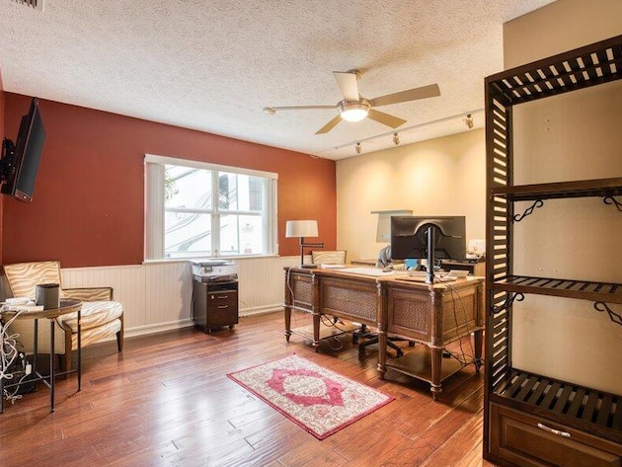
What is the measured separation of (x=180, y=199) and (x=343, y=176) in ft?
10.1

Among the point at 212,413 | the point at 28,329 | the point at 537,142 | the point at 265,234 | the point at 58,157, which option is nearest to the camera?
the point at 537,142

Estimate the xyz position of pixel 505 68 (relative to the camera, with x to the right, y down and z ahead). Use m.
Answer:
(1.29, -1.09, 2.21)

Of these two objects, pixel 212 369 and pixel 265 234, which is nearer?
pixel 212 369

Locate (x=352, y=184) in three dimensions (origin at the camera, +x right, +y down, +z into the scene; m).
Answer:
(0.78, -0.92, 6.17)

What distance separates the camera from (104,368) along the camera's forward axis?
3.11 m

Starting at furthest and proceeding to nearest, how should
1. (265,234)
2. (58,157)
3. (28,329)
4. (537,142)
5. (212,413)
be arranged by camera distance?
(265,234)
(58,157)
(28,329)
(212,413)
(537,142)

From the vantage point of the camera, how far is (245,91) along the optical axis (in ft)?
10.8

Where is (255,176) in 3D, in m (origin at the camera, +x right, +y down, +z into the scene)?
(-0.89, -0.91, 5.26)

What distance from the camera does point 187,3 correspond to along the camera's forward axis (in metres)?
2.04

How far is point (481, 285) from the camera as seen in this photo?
3003 mm

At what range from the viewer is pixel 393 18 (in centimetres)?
218

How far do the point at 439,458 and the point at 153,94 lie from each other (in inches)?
152

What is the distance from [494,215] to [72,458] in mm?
2756

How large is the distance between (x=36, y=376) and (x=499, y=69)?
15.6 feet

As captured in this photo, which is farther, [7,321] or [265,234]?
[265,234]

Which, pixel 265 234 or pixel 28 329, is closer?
pixel 28 329

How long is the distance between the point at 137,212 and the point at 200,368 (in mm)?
2151

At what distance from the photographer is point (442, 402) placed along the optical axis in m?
2.52

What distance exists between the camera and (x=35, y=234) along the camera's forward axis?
3.44m

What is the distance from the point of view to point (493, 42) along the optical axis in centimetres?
249

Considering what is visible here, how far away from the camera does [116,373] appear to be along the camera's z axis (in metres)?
3.00

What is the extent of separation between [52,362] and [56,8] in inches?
95.0
